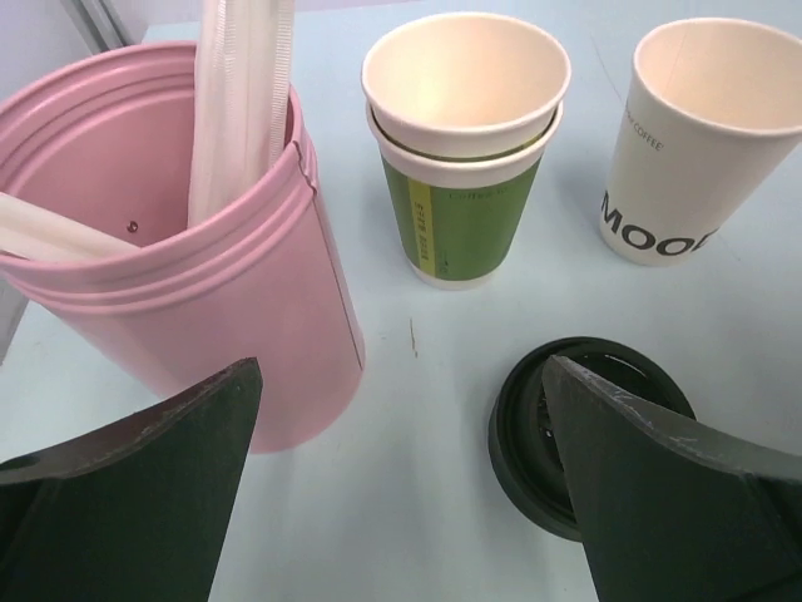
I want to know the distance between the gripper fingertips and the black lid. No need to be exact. ~92 mm
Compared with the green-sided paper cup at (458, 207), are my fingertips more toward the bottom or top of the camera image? bottom
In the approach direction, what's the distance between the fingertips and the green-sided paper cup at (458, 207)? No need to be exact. ~97 mm
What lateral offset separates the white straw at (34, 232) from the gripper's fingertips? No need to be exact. left by 96 mm
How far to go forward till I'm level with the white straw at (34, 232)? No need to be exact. ~15 mm
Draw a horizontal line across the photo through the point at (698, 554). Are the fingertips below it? no
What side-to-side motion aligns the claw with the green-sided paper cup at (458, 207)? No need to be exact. right by 26 mm
